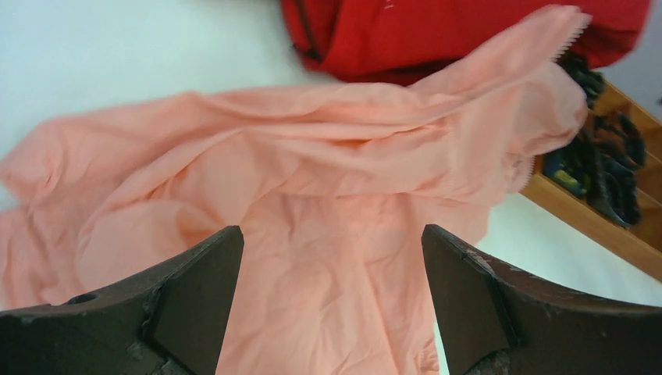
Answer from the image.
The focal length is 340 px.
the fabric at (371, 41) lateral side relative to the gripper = right
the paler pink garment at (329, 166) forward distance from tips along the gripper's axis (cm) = 13.0
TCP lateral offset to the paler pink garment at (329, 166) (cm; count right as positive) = -0.3
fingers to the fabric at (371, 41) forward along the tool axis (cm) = 27.2
